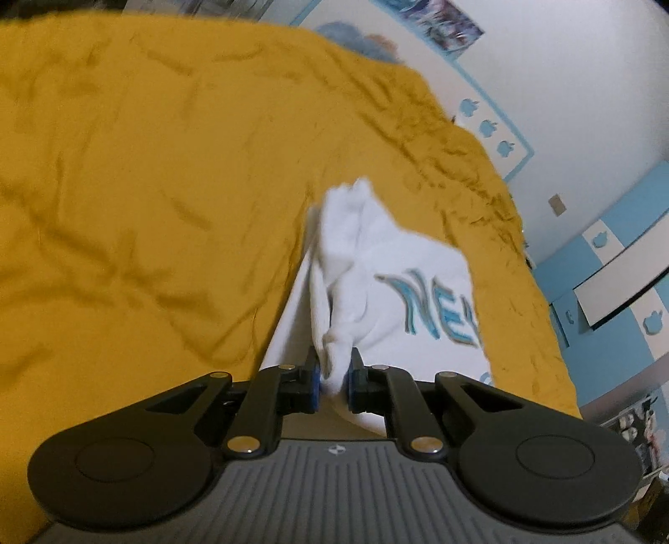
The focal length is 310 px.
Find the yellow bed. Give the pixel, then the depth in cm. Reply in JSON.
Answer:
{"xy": [146, 188], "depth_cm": 19.1}

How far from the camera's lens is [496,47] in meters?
1.220

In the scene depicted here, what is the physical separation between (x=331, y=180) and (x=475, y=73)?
63.93 inches

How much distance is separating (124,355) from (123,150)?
0.170 meters

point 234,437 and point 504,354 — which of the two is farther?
point 504,354

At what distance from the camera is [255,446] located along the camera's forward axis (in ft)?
0.192

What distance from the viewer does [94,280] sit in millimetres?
134

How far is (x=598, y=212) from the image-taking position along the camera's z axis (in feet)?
5.287

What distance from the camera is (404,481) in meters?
0.050

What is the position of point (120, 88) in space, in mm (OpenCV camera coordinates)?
(-229, -201, 222)

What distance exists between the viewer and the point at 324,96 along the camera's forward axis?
27.06 inches

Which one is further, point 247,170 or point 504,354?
point 504,354

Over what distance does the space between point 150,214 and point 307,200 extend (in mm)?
179

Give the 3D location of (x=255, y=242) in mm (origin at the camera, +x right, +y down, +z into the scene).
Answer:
(-64, -28, 238)

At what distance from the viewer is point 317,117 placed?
0.538m

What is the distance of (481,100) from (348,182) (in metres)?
1.546

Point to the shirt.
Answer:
(401, 301)

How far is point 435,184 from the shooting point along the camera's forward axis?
2.762ft

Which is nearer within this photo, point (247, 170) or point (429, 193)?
point (247, 170)
